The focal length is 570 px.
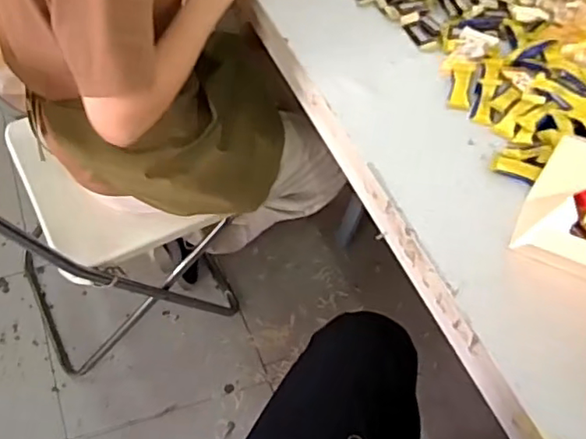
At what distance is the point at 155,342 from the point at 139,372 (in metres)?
0.076

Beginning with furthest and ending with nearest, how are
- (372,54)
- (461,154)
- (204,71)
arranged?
(204,71), (372,54), (461,154)

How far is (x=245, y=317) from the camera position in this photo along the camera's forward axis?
131.5 centimetres

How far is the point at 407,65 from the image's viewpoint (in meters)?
0.769

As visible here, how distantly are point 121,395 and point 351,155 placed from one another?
777 millimetres

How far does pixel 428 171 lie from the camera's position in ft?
2.210

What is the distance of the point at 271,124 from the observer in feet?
3.242

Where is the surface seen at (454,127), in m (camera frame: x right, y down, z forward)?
(0.175, -0.103, 0.715)

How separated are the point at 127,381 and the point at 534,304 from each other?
33.97 inches

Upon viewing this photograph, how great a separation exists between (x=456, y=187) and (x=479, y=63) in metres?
0.194

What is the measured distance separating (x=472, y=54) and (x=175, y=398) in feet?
2.777

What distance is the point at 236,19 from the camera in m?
1.023

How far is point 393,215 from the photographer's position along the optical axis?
0.640m

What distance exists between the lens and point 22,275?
1.274 m

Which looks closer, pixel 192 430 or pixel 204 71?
pixel 204 71

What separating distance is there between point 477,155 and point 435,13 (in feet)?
0.786

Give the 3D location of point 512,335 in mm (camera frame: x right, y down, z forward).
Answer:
(189, 107, 563)

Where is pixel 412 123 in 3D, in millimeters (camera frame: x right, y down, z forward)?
(130, -109, 715)

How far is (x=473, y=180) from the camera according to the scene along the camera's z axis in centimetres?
67.3

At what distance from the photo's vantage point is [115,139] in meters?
0.677

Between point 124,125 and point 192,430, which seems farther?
point 192,430

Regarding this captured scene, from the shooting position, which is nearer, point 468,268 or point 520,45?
point 468,268

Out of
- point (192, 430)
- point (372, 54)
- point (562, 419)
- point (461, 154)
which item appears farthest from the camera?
point (192, 430)
